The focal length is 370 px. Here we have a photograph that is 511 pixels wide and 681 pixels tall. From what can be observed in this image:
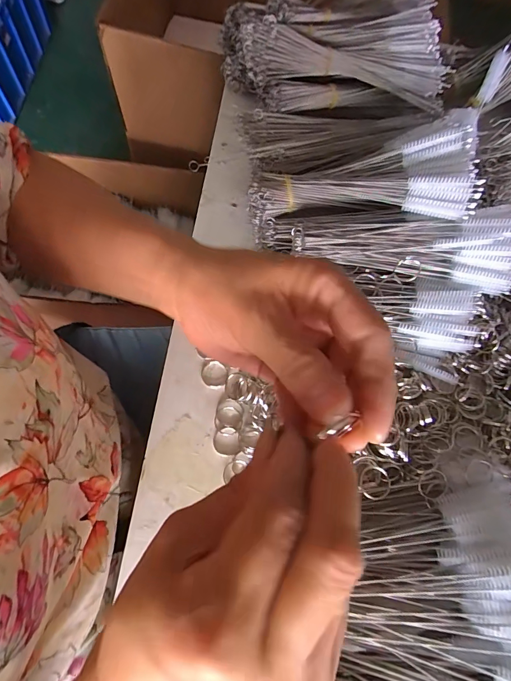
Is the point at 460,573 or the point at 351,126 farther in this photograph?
the point at 351,126

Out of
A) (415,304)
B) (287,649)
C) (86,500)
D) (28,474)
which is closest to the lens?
(287,649)

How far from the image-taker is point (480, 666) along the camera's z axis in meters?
0.237

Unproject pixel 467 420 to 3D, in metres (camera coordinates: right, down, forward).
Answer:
(0.189, 0.072, 0.327)

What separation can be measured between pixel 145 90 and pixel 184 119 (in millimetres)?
83

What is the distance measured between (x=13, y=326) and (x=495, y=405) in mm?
381

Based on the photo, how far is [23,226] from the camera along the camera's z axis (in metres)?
0.255

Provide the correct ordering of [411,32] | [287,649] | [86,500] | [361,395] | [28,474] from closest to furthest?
[287,649] → [361,395] → [28,474] → [86,500] → [411,32]

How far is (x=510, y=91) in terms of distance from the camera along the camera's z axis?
1.346 feet

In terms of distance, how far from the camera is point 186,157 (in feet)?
2.697

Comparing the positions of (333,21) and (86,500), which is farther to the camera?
(333,21)

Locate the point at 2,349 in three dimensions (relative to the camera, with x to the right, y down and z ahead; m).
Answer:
(-0.127, 0.005, 0.184)

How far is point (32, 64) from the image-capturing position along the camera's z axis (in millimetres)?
1315

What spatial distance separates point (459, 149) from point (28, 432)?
0.393 metres

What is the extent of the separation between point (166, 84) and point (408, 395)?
0.698 m

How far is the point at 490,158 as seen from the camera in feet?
1.307

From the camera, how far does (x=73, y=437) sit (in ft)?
0.770

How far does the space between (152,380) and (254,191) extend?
238 millimetres

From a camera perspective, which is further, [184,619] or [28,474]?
[28,474]

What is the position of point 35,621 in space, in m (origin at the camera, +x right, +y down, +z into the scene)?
(-0.102, 0.129, 0.169)

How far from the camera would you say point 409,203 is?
32.9 centimetres

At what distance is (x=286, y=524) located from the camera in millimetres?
114

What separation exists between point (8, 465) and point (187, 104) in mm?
743
